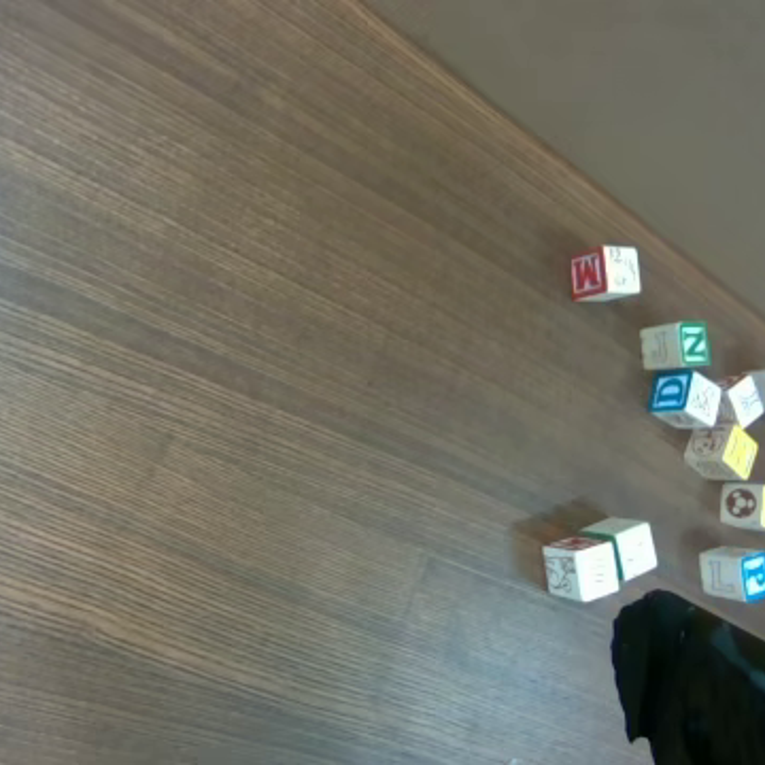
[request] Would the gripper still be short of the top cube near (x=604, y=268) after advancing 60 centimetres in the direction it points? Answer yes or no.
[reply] No
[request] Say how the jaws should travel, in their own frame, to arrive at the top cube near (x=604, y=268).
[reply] 19.2 centimetres to the right; 5.4 centimetres down; 35.3 centimetres forward
